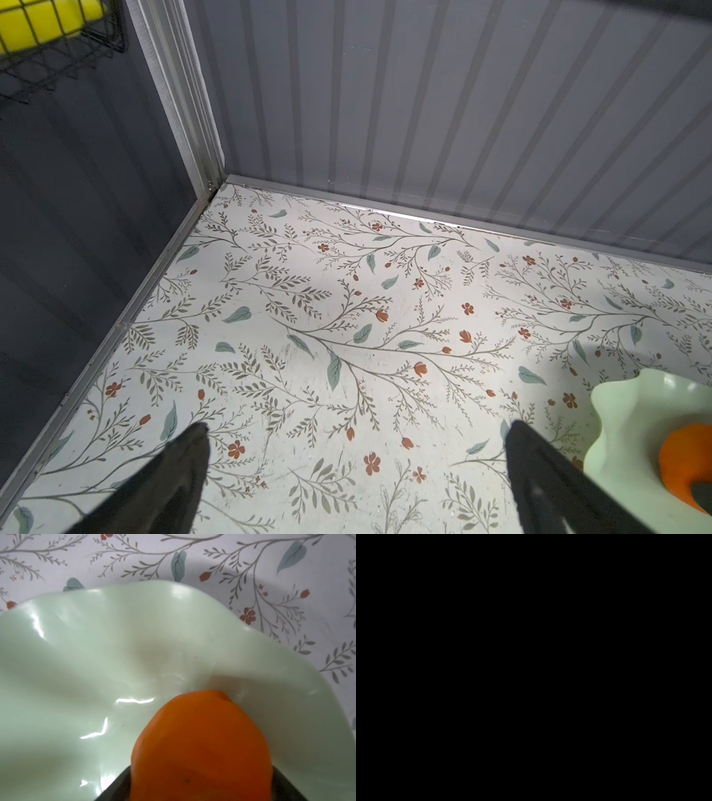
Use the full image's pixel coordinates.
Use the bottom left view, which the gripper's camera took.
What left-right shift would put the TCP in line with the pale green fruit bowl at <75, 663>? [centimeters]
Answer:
It comes to 7.4 cm left.
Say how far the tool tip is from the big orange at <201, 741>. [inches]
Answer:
1.3 in.
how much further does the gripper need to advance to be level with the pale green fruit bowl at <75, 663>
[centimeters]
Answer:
Close to 3.3 cm.
